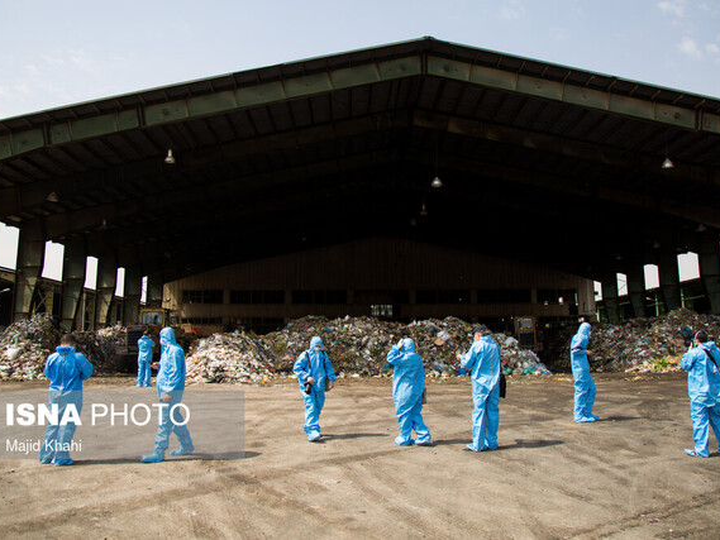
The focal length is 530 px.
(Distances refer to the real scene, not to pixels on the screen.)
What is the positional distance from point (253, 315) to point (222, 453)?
113 feet

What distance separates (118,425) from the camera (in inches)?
377

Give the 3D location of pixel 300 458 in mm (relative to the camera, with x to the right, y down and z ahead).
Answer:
(-787, 2500, 7034)

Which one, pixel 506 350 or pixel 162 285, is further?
pixel 162 285

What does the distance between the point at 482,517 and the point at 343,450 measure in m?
2.95

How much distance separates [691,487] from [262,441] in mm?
5641

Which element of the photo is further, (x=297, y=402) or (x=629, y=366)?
(x=629, y=366)

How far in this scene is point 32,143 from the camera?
1774 cm

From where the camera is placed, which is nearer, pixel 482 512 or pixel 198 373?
pixel 482 512

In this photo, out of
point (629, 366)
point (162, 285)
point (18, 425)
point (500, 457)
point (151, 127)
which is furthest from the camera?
point (162, 285)

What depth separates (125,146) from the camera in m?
19.8

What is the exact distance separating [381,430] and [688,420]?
18.8ft

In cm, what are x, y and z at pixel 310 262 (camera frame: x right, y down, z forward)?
(-386, -59, 4162)

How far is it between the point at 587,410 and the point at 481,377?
12.0ft

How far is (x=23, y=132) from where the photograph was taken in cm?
1770

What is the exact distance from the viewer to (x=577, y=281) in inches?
1691

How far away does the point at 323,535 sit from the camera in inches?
175

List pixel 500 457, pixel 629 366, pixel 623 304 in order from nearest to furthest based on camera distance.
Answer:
pixel 500 457
pixel 629 366
pixel 623 304

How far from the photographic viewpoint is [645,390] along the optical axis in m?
14.8

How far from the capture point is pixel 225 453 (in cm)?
734

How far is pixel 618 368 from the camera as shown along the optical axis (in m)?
22.4

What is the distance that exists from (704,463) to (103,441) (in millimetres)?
8303

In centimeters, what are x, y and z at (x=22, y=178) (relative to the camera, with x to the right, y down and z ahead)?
(-1308, -353, 2071)
